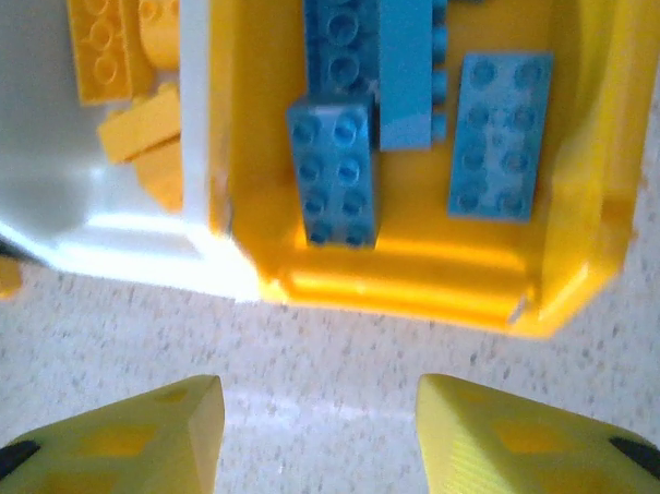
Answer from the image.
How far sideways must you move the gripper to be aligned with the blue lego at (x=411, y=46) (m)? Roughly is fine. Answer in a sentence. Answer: To line the gripper up with the blue lego at (x=411, y=46), it needs to move 0.03 m to the right.
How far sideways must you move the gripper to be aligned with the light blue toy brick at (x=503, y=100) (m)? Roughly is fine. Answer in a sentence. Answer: To line the gripper up with the light blue toy brick at (x=503, y=100), it needs to move 0.07 m to the right.
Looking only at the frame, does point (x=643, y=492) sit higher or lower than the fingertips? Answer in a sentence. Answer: In the frame, point (x=643, y=492) appears lower than the fingertips.
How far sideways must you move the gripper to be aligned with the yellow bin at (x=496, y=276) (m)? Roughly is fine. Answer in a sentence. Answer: To line the gripper up with the yellow bin at (x=496, y=276), it needs to move 0.07 m to the right.
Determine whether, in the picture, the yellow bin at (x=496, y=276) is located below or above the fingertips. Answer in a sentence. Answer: The yellow bin at (x=496, y=276) appears above the fingertips in the picture.
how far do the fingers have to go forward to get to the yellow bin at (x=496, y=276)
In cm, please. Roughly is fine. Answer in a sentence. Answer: In the gripper's forward direction, the gap from the tips to the yellow bin at (x=496, y=276) measures 7 cm.
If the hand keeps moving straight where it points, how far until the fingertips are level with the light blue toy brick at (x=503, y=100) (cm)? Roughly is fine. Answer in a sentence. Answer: The light blue toy brick at (x=503, y=100) lies ahead of the gripper tips, along the gripper axis, by 10 cm.
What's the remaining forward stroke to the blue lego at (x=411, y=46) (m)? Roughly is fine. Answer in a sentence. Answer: The gripper's remaining advance to be level with the blue lego at (x=411, y=46) is 0.10 m.
